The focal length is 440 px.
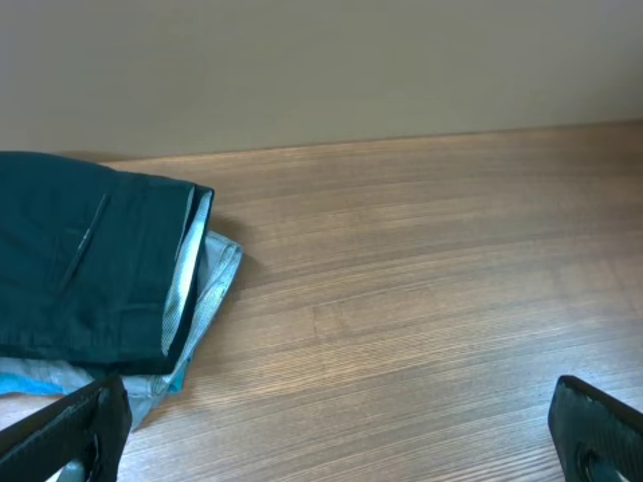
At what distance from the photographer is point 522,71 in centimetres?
66.4

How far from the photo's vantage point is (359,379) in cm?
52.8

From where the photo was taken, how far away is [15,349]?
0.378 m

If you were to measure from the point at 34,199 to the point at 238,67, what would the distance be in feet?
0.916

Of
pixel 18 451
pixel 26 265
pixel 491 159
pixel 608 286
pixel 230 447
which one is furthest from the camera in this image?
pixel 491 159

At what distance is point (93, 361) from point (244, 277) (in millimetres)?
222

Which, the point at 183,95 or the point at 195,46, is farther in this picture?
the point at 183,95

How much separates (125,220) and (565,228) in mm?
640

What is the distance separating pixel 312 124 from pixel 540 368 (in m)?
0.477

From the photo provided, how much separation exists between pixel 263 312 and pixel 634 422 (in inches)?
20.19

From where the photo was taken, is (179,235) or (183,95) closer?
(179,235)

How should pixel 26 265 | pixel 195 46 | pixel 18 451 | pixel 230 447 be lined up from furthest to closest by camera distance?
pixel 195 46, pixel 230 447, pixel 26 265, pixel 18 451

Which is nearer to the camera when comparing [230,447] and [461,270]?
[230,447]

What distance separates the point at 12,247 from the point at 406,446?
0.465 m

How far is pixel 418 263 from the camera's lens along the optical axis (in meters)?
0.621

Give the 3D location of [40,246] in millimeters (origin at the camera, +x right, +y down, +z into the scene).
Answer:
(-284, 6, 452)

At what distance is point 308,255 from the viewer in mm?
611

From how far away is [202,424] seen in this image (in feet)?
1.596

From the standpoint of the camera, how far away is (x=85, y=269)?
1.483 feet

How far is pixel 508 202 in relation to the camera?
0.699 meters

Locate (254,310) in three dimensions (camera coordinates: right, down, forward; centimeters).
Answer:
(-8.5, 8.9, 56.1)

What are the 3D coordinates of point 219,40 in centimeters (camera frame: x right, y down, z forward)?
(-12.0, -23.7, 52.3)

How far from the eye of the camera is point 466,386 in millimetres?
536
